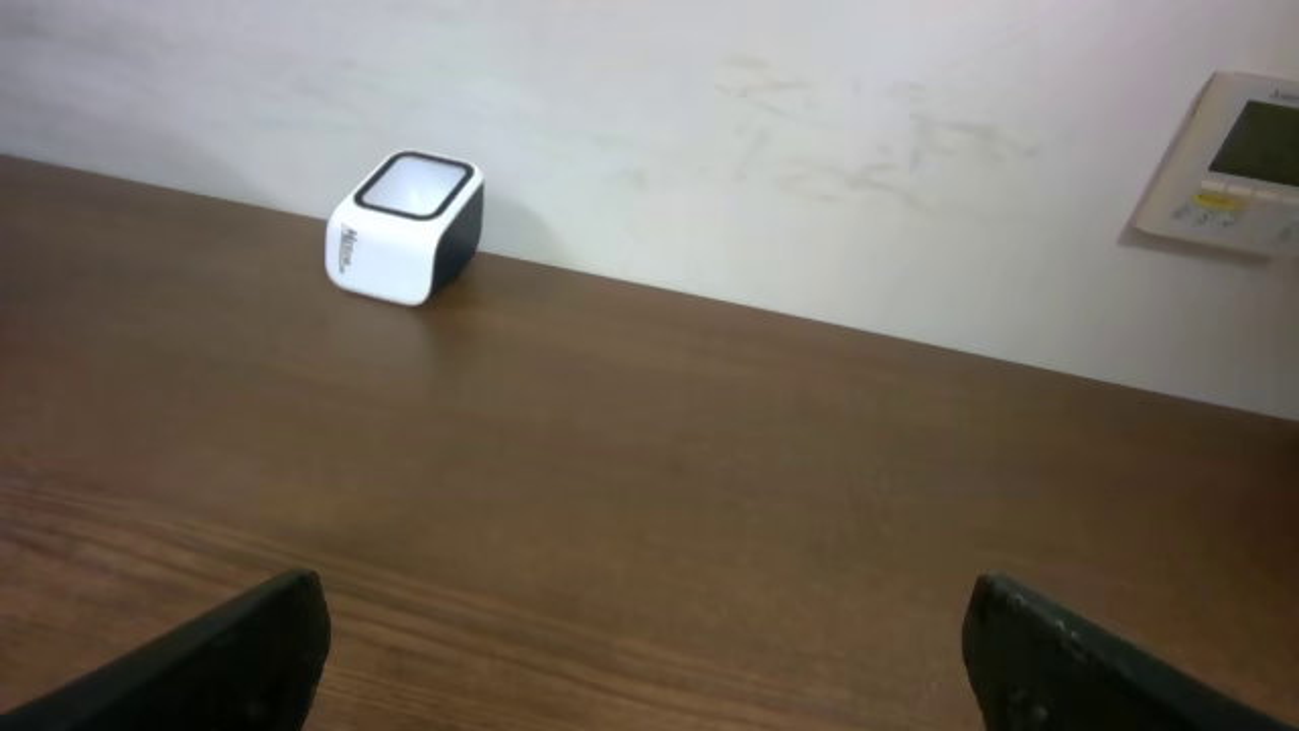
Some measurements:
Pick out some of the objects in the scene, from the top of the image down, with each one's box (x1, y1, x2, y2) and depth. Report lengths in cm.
- white wall thermostat: [1135, 73, 1299, 256], 49.6 cm
- white wall thermostat: [325, 152, 485, 307], 49.5 cm

